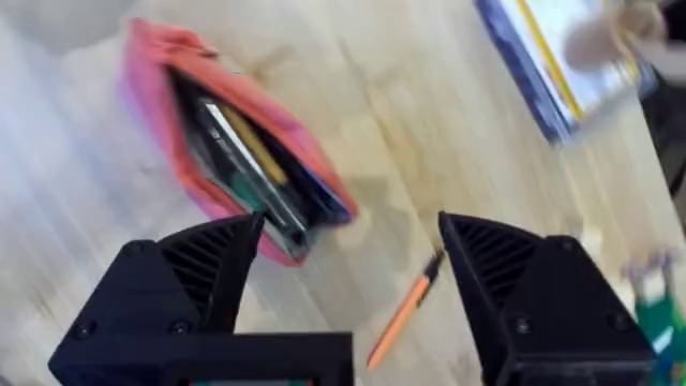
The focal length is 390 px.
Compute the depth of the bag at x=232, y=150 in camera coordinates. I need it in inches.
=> 12.9 in
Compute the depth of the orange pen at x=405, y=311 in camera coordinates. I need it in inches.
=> 16.2 in
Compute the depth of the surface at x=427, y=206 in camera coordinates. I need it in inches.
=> 16.4 in
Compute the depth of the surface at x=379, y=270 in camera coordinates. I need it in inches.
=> 16.2 in
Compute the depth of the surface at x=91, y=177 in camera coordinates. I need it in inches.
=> 13.3 in
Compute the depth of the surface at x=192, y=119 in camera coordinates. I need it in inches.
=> 11.7 in
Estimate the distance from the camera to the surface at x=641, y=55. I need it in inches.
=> 13.7 in
